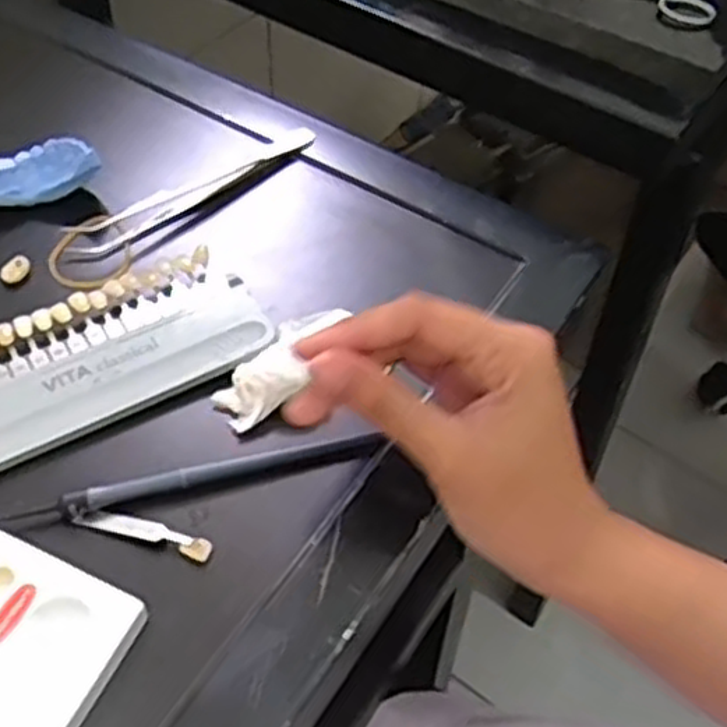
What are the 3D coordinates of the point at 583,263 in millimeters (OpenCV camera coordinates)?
(107, -49, 452)

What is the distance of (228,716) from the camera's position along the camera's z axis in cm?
32.3

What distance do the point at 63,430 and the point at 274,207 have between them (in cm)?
16.1

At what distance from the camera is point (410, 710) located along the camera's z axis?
0.458 metres

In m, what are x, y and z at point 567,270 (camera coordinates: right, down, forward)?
(0.099, -0.046, 0.452)

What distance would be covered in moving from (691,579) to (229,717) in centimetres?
16.8

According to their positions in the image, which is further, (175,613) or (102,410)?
(102,410)

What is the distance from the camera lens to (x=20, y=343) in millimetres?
406

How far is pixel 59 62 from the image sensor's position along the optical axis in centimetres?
54.7

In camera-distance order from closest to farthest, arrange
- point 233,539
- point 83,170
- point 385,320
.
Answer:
point 385,320 < point 233,539 < point 83,170

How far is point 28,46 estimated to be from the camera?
1.807 ft

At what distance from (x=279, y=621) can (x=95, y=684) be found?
65mm

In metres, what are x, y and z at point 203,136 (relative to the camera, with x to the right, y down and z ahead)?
(-0.091, -0.129, 0.517)

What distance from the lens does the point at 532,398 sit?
0.330m

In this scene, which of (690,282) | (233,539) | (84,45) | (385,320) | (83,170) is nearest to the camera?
(385,320)

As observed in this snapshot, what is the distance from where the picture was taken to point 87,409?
0.389m

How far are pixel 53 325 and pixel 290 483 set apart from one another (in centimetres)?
13.2

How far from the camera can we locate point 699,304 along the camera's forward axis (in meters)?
1.343

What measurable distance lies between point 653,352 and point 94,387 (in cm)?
111.3

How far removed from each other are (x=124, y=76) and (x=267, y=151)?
108 millimetres

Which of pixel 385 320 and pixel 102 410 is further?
pixel 102 410

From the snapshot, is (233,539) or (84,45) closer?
(233,539)

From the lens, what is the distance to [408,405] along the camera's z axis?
33.0 cm
